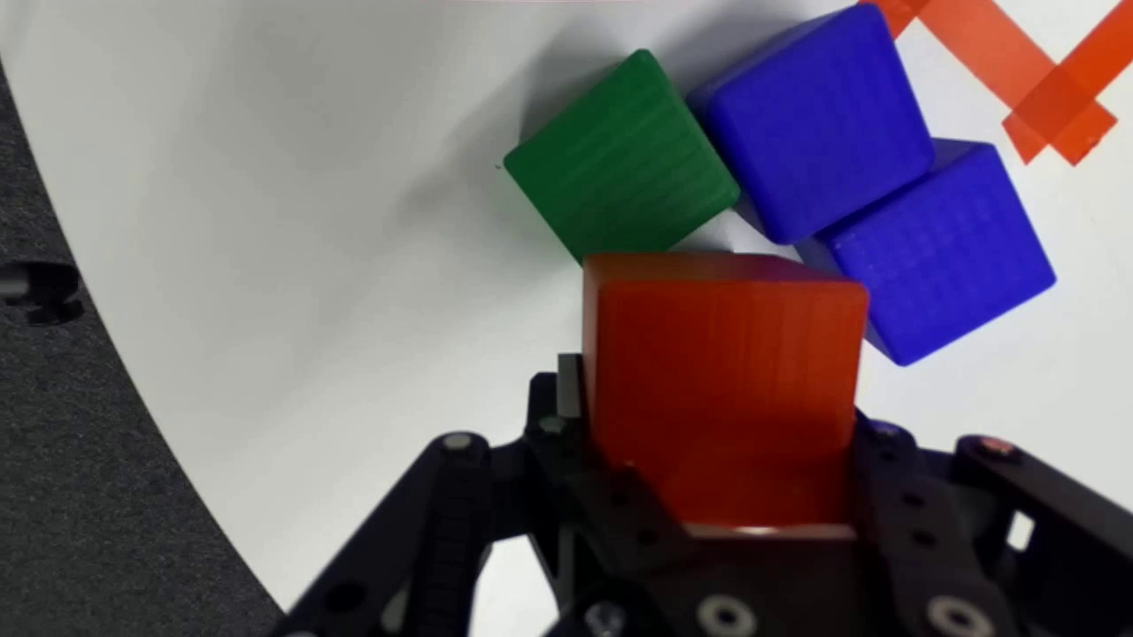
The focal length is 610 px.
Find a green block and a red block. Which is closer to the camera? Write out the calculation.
Green block: pixel (620, 173), depth: about 16.9 cm
Red block: pixel (721, 339), depth: about 11.6 cm
Comparison: 11.6 < 16.9
Closer to the camera: red block
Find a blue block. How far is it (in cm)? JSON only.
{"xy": [812, 120], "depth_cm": 16.2}
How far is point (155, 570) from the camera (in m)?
1.239
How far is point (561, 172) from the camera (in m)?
0.170
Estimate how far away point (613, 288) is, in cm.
11.5
